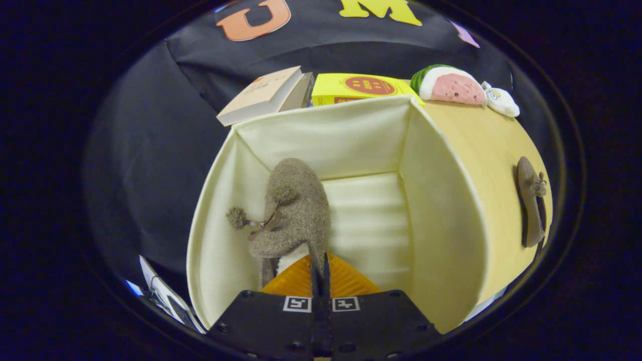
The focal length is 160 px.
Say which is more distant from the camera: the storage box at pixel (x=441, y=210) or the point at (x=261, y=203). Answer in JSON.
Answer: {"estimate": "point at (x=261, y=203)"}
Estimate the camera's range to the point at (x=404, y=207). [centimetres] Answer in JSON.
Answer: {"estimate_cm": 20.2}
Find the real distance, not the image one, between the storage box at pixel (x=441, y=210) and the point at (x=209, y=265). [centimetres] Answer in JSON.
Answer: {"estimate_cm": 19.7}
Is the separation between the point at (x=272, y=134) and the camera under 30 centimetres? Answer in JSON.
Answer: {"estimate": true}
